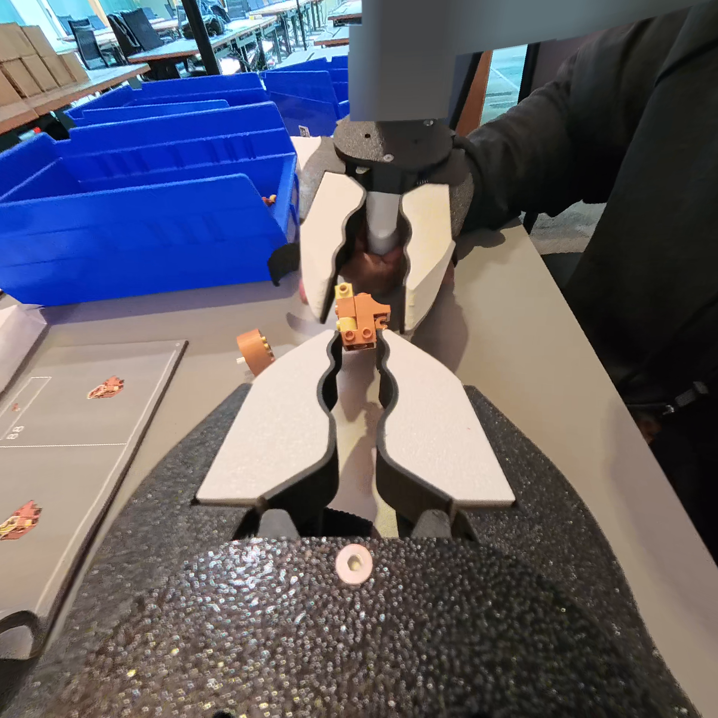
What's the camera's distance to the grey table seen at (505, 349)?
It's 22.9 cm away.

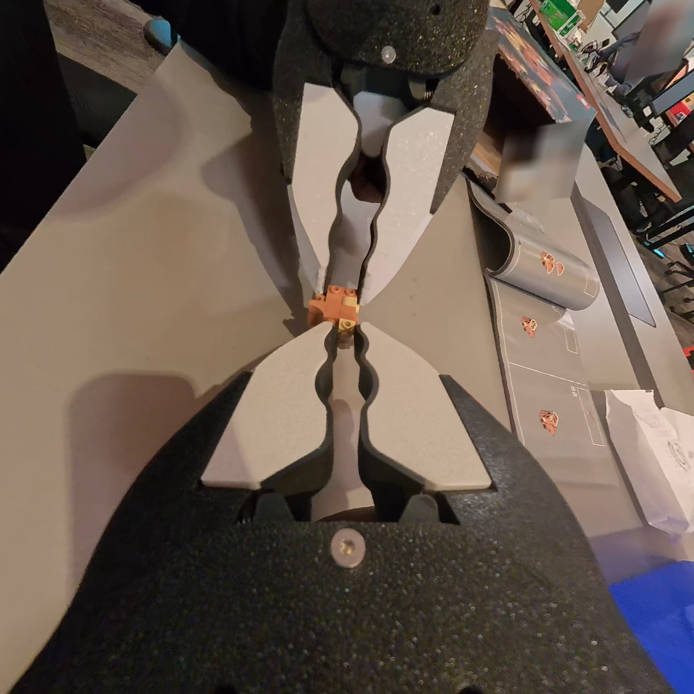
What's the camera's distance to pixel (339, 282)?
It's 21.4 cm away.

